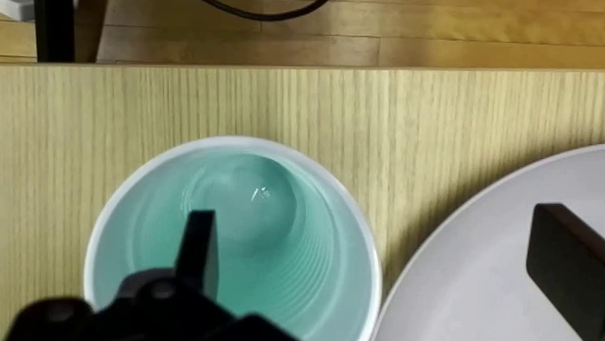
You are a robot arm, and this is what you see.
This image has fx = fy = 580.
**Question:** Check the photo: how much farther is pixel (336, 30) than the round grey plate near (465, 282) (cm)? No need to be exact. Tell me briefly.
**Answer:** About 73cm further away.

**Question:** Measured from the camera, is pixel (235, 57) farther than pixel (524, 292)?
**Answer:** Yes

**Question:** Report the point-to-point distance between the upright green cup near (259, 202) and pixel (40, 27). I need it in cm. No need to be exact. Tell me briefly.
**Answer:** Close to 79cm.

